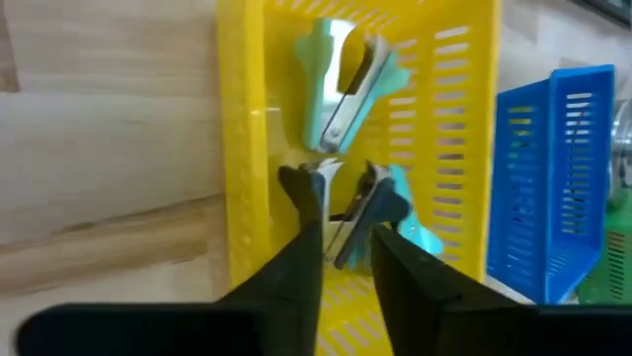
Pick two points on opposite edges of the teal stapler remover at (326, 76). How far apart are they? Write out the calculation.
True size ≈ 4.7 cm
Endpoints: (295, 48), (367, 113)
Size in the image = √((367 − 295)² + (113 − 48)²) = 97 px
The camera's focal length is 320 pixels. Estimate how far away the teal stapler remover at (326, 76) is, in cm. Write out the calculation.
Depth = focal length × true size / size in the image = 320 × 4.7 / 97 = 15.5 cm
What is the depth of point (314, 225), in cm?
10.3
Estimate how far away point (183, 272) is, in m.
0.14
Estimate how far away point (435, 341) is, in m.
0.06
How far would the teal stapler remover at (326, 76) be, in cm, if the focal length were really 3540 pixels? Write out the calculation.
Depth = focal length × true size / size in the image = 3540 × 4.7 / 97 = 171.5 cm
